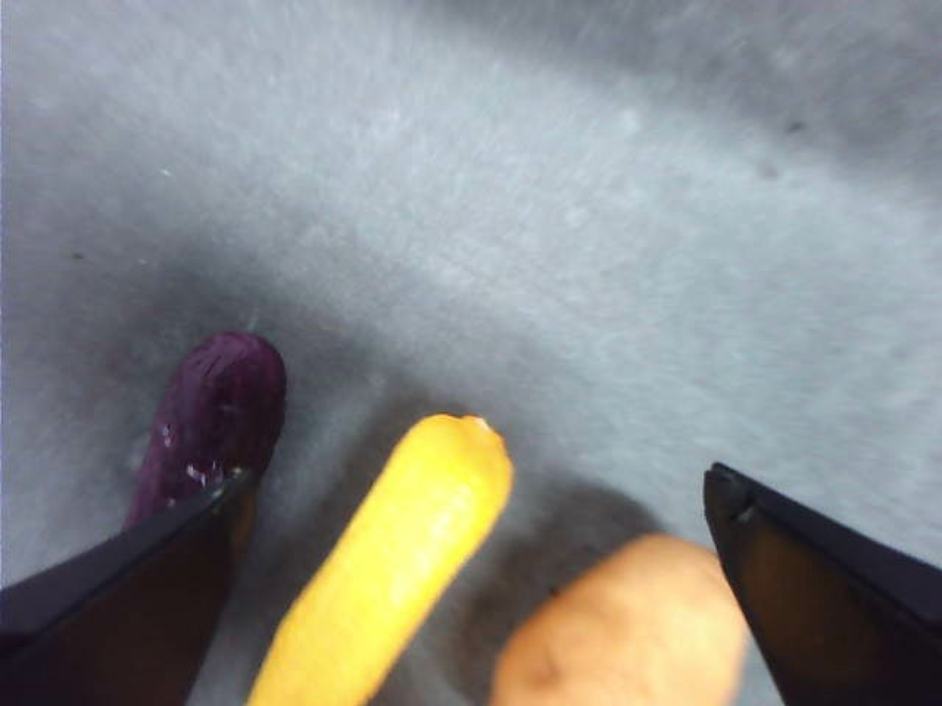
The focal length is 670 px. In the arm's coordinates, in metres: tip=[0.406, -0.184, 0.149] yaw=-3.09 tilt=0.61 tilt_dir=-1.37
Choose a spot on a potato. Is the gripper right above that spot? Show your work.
Potato: at (624, 624)
Going straight down, the gripper lands at: (517, 505)
Offset right in the picture ≈ 0.020 m
Offset up in the picture ≈ -0.015 m
Picture right, in the arm's axes = (cos(yaw), sin(yaw)) = (cos(-3.09), sin(-3.09)) = (-0.999, -0.052)
Picture up, in the arm's axes = (-sin(yaw), cos(yaw)) = (0.052, -0.999)
Move = offset right · picture right + offset up · picture up = 0.020 · (-0.999, -0.052) + (-0.015) · (0.052, -0.999) = (-0.021, 0.014) m
Target = tip + move = (0.406, -0.184) + (-0.021, 0.014) = (0.385, -0.170) m
Length of the move = √((-0.021)² + 0.014²) = 0.025 m
Lined up (within 0.02 m)? 0.025 ≥ 0.02, so no
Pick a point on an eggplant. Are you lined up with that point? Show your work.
Eggplant: at (215, 419)
Going straight down, the gripper lands at: (517, 505)
Offset right in the picture ≈ -0.105 m
Offset up in the picture ≈ 0.029 m
Picture right, in the arm's axes = (cos(yaw), sin(yaw)) = (cos(-3.09), sin(-3.09)) = (-0.999, -0.052)
Picture up, in the arm's axes = (-sin(yaw), cos(yaw)) = (0.052, -0.999)
Move = offset right · picture right + offset up · picture up = -0.105 · (-0.999, -0.052) + 0.029 · (0.052, -0.999) = (0.106, -0.024) m
Target = tip + move = (0.406, -0.184) + (0.106, -0.024) = (0.512, -0.208) m
Length of the move = √(0.106² + (-0.024)²) = 0.109 m
Lined up (within 0.02 m)? 0.109 ≥ 0.02, so no
